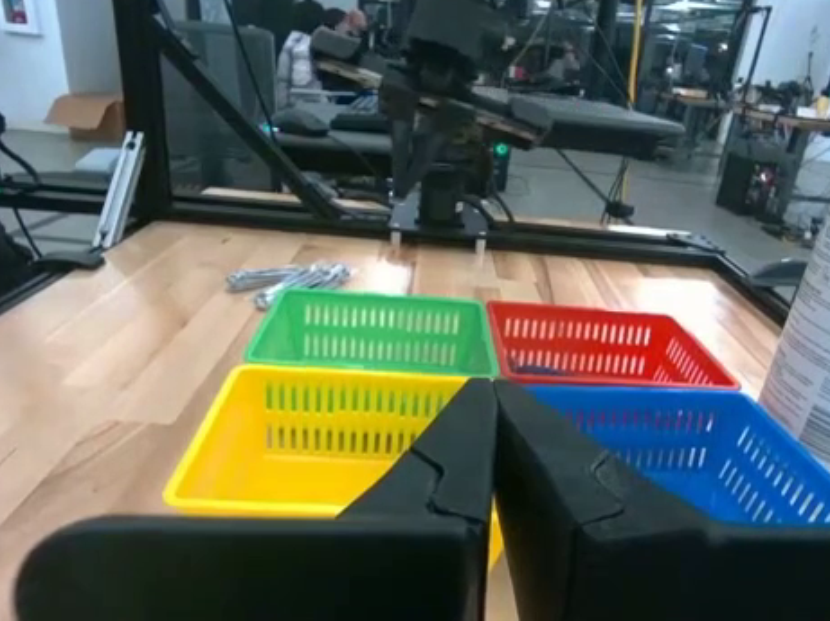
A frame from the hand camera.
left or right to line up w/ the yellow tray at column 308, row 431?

left

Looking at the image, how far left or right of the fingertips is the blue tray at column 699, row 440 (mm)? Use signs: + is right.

145

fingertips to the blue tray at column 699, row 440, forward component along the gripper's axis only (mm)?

210

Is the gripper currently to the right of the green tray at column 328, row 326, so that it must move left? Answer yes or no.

yes

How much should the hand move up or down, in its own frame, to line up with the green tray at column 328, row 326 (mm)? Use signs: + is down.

118

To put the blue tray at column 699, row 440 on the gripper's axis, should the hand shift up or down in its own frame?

down

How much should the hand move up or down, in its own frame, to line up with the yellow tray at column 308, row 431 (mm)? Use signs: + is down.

136

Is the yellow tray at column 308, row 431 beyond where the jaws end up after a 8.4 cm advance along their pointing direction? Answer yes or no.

yes

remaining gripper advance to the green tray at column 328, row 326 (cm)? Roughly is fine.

31

